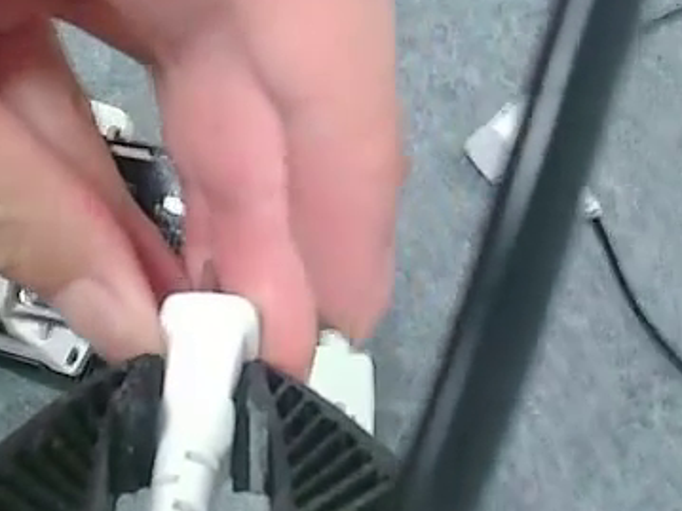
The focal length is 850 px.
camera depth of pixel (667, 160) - 416 mm
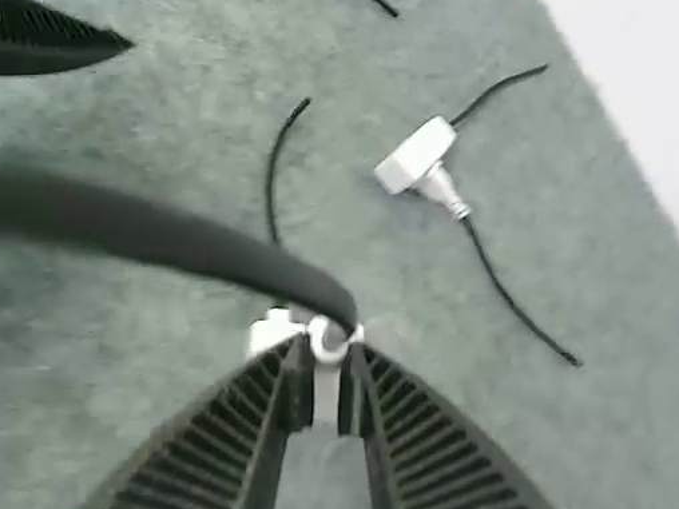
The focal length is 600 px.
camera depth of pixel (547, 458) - 356 mm
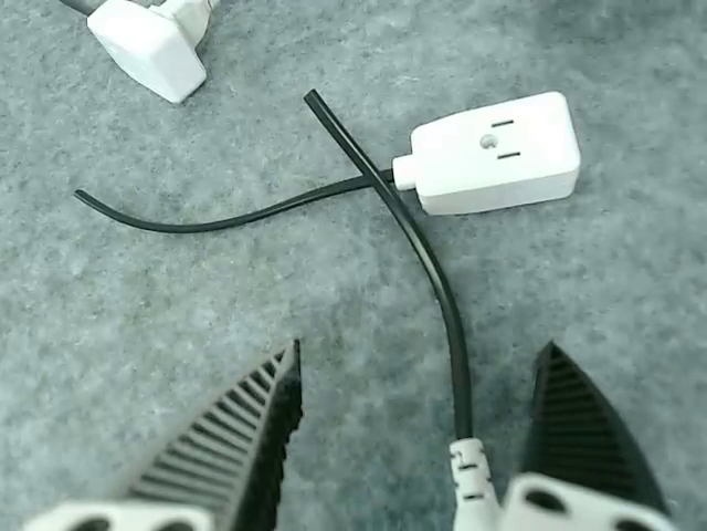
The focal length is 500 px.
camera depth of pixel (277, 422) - 97 mm
